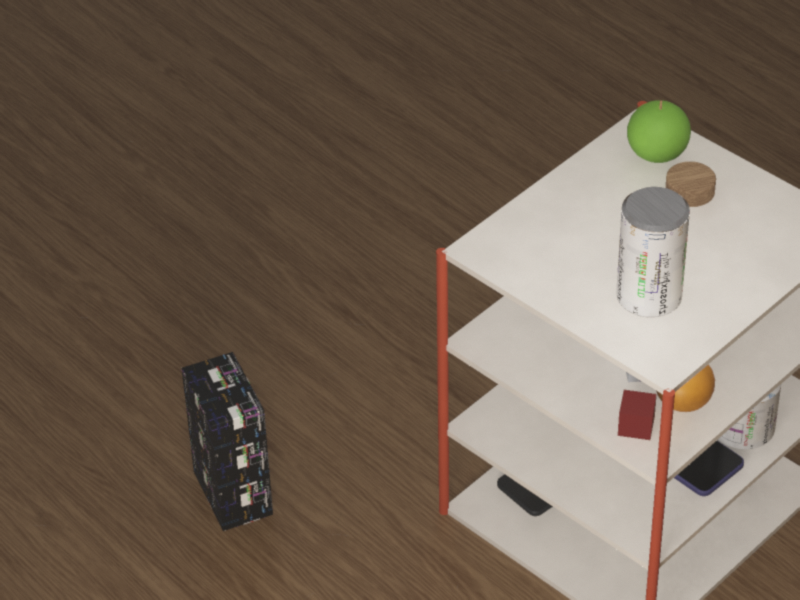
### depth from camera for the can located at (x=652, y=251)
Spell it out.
Two hundred twenty-five centimetres.

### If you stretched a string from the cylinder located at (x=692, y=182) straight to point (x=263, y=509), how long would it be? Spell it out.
Sixty-three centimetres.

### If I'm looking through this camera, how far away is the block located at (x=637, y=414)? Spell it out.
Two hundred thirty-five centimetres.

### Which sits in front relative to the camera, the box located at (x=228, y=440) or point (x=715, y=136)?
The box located at (x=228, y=440).

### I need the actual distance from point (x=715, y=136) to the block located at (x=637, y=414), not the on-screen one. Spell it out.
Eighty-eight centimetres.

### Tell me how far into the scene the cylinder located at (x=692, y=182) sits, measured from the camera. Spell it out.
Two hundred forty-three centimetres.

